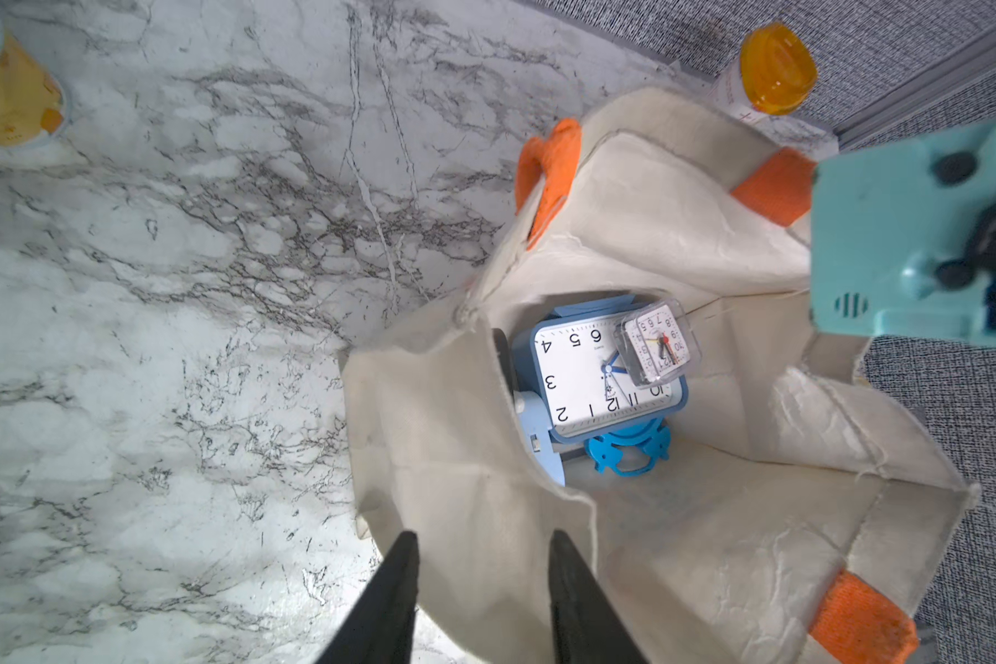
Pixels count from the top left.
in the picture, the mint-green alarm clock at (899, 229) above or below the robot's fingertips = above
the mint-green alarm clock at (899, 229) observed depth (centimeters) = 11.9
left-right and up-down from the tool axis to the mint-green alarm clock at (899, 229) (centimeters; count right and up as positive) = (13.5, 6.4)
